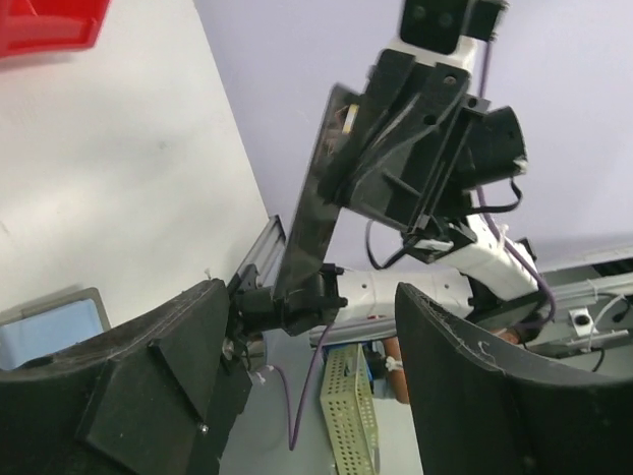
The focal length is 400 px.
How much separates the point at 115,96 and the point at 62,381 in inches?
16.65

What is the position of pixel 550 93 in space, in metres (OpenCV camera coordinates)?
(0.407, -0.252, 0.685)

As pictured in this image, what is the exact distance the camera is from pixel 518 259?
0.466 metres

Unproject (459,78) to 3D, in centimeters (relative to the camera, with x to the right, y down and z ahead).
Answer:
(8.3, -9.2, 22.9)

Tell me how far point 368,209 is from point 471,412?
0.148 meters

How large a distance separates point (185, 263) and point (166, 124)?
0.174 metres

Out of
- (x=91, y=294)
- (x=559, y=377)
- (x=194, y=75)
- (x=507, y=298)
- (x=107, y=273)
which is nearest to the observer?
(x=559, y=377)

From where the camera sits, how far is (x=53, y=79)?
0.332 m

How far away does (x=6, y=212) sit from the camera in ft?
0.880

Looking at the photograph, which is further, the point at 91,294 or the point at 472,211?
the point at 472,211

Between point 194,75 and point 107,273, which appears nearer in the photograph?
point 107,273

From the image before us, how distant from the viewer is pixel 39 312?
27.2 centimetres

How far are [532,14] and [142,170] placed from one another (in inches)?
25.42

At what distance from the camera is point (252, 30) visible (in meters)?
0.700

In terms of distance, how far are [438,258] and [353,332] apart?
20.39 inches

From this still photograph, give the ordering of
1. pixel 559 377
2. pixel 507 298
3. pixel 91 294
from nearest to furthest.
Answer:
1. pixel 559 377
2. pixel 91 294
3. pixel 507 298

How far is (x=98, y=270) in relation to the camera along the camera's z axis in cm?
33.4

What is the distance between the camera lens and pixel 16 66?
0.302m

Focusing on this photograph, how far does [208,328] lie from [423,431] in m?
0.070

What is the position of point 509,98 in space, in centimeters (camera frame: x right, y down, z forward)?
(34.1, -24.6, 69.7)

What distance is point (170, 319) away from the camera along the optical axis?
0.100 metres

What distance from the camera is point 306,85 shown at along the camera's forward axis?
73.0 cm

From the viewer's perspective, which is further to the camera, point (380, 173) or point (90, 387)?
point (380, 173)
